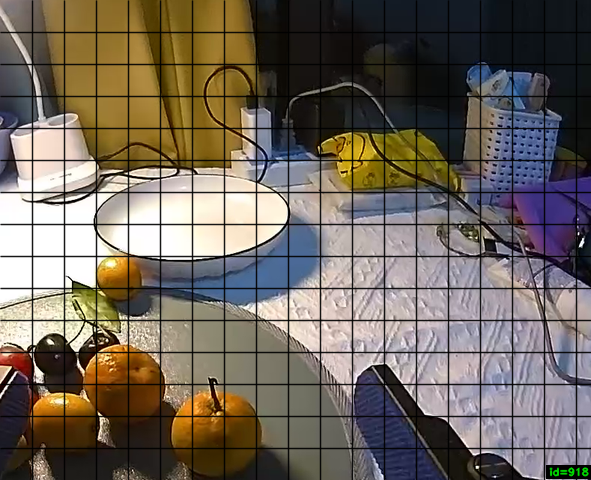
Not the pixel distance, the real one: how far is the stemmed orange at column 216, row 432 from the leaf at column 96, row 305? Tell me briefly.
Straight line: 0.172 metres.
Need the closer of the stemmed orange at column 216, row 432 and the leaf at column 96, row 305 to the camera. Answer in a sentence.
The stemmed orange is closer to the camera.
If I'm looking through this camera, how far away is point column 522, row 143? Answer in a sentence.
That's 0.485 metres.
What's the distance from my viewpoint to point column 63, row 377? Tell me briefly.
Looks like 0.250 metres.
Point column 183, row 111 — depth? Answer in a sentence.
It's 0.551 metres away.
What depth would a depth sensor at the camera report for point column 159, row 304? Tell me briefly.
Depth: 0.328 metres.
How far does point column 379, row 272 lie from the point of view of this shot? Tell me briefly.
Maybe 0.390 metres.
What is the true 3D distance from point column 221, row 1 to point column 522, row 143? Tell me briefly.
0.377 metres or so.
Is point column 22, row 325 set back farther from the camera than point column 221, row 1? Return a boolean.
False
